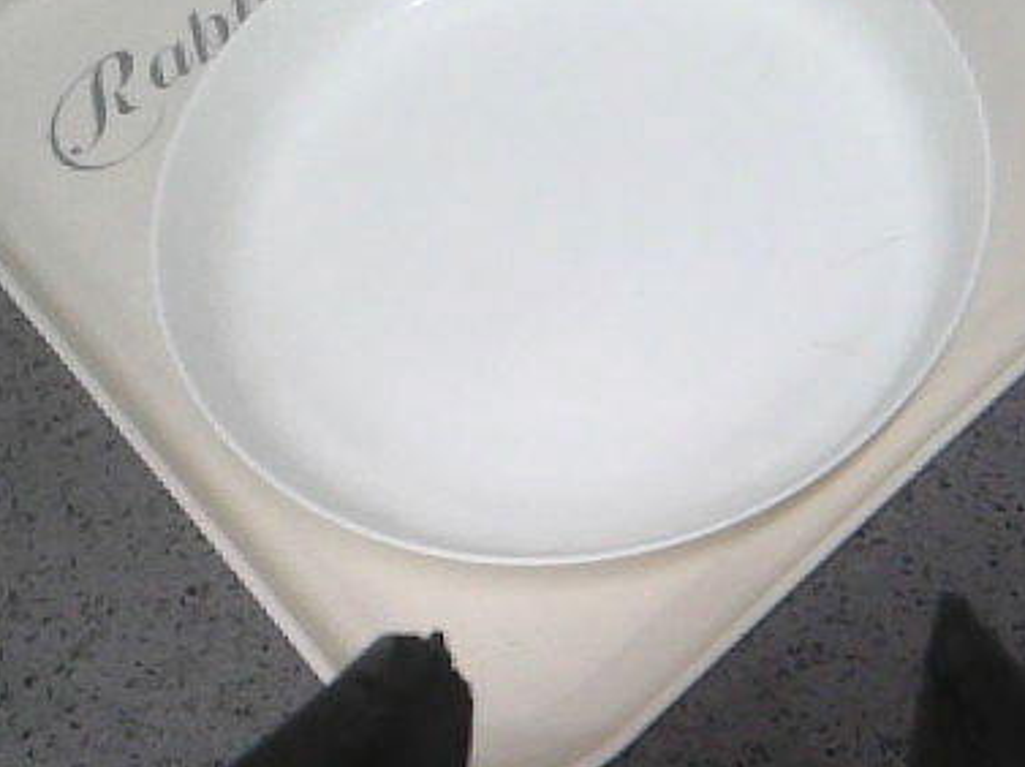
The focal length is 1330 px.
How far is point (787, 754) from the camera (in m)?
0.254
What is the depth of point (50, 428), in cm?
30.1
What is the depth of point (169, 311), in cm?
28.6
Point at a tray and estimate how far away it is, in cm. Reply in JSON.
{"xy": [31, 91], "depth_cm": 34.4}
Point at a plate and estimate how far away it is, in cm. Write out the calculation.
Location: (575, 202)
Edges: (156, 214), (988, 214)
Size in the image = 988 - 156 = 832 px
Actual size: about 18.3 cm
Distance = focal length * actual size / size in the image = 1330 * 18.3 / 832 = 29.3 cm
